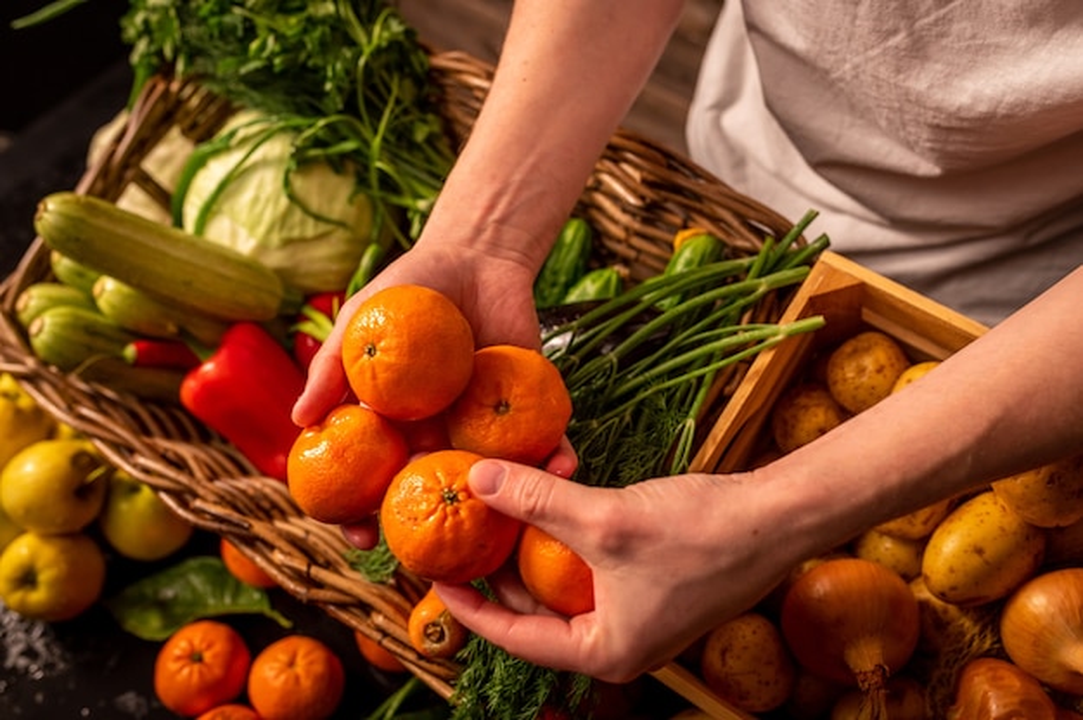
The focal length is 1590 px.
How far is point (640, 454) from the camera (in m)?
0.894
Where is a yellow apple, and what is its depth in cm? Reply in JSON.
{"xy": [140, 521], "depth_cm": 108.6}
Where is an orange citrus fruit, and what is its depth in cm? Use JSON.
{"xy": [445, 521], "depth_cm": 75.8}
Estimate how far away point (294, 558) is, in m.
0.934
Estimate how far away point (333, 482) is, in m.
0.789
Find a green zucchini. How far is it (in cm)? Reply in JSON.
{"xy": [160, 258], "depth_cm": 103.9}
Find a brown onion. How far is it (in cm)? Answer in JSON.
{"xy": [852, 623], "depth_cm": 85.2}
